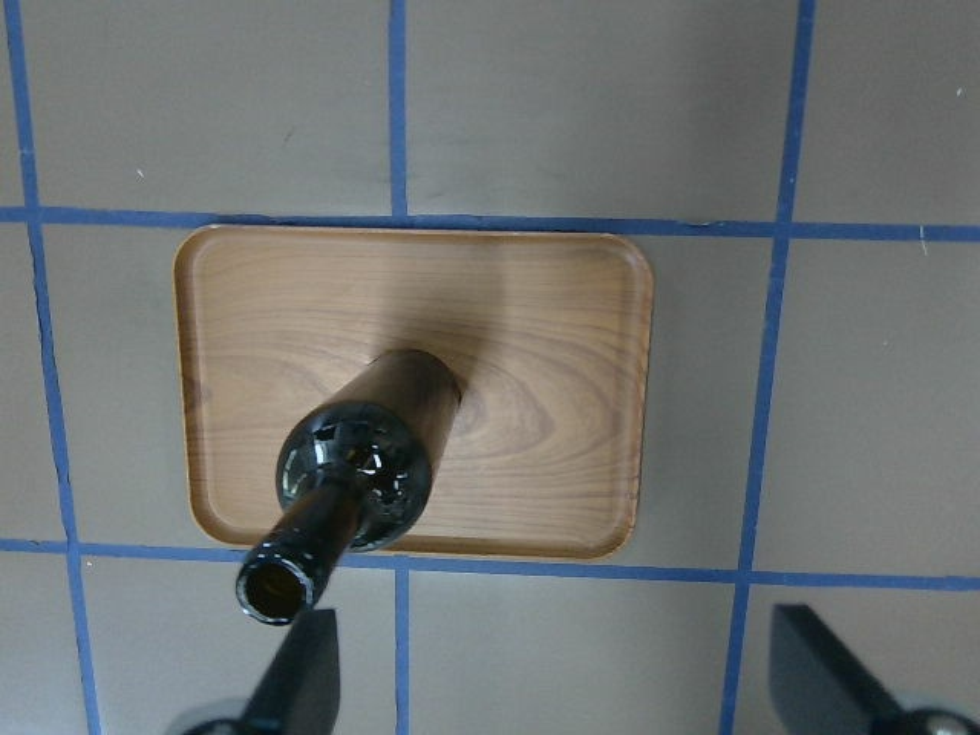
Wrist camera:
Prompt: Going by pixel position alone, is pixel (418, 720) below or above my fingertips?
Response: below

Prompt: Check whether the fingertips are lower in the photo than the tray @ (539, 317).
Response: yes

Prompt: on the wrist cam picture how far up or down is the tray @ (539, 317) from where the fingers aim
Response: up by 5.9 centimeters

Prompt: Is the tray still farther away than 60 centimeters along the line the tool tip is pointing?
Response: no

